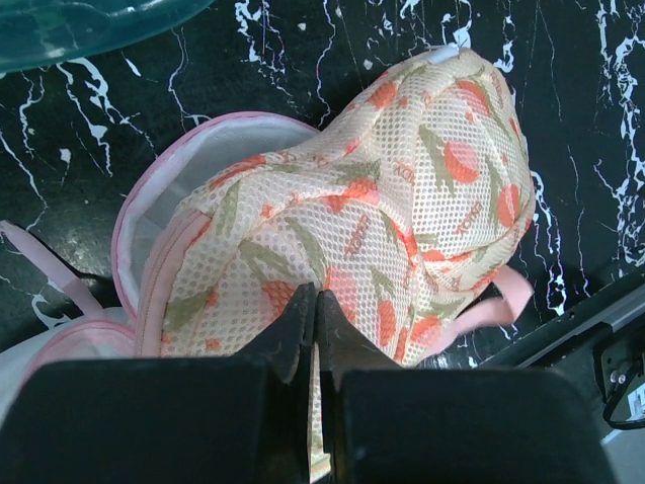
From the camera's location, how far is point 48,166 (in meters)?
0.207

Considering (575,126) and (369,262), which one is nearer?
(369,262)

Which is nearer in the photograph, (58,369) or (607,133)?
(58,369)

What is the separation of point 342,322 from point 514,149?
0.650 ft

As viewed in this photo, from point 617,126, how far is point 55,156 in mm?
437

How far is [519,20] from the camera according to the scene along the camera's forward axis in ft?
0.981

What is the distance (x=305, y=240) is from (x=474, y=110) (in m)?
0.140

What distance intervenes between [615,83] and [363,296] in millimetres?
342

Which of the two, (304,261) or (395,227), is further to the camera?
(395,227)

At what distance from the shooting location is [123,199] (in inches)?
8.71

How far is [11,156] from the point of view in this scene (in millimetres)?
200

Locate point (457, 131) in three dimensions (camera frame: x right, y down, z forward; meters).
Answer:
(0.075, -0.061, 0.218)

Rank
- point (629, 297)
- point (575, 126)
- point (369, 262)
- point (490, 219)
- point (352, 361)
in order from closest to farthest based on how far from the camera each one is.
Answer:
point (352, 361), point (369, 262), point (490, 219), point (575, 126), point (629, 297)

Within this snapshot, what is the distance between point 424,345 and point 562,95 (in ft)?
0.820

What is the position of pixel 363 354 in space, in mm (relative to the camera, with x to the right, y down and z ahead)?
(9, 24, 83)

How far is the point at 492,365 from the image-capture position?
1.123ft

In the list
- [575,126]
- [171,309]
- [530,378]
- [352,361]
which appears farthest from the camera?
[575,126]

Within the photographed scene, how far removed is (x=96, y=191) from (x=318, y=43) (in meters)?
0.159

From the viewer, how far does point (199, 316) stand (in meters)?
0.133

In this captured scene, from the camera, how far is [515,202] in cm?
24.8

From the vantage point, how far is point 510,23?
0.972ft

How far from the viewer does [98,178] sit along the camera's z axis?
0.707ft

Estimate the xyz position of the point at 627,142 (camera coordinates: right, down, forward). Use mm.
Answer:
(282, -92, 360)
